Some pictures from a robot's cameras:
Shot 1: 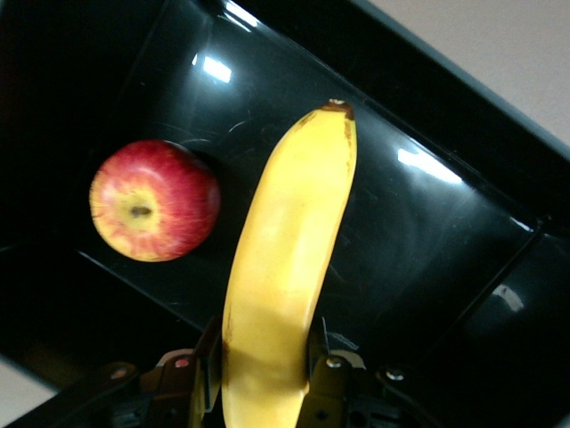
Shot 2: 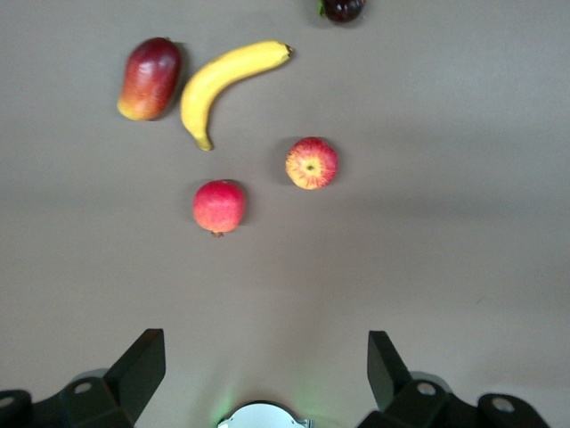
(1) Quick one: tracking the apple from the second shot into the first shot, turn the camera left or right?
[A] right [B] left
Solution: [B] left
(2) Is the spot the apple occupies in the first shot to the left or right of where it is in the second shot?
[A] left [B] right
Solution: [A] left
